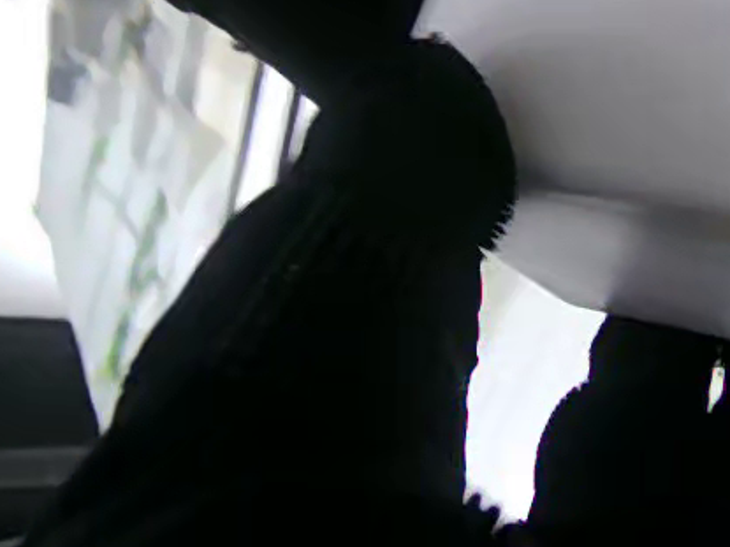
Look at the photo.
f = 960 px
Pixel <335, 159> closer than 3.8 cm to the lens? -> No
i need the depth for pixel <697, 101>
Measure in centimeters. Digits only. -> 9.2
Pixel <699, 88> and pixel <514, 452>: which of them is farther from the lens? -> pixel <514, 452>
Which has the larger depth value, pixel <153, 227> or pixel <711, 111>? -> pixel <153, 227>
